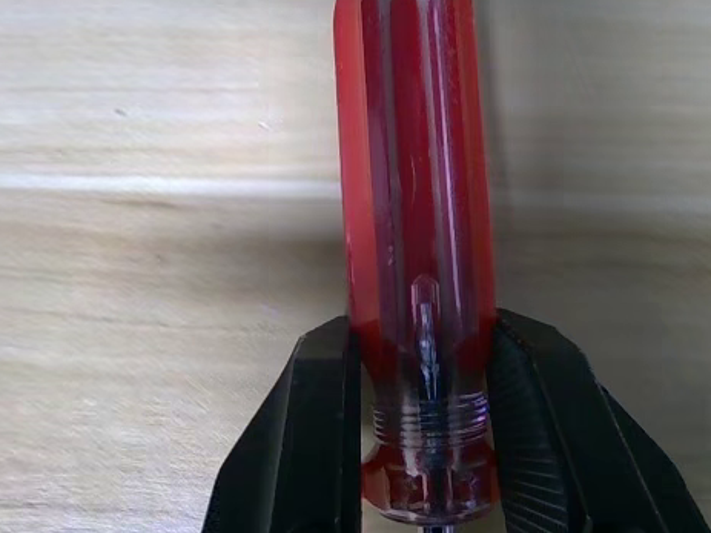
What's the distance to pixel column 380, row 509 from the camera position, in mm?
~92 millimeters
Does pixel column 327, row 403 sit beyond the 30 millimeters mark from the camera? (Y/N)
Y
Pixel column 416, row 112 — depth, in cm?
~8.9 centimeters
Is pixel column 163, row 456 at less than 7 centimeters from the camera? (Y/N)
N
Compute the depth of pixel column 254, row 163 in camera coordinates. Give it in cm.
~11.7 centimeters
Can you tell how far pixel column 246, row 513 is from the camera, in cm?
~6.2 centimeters
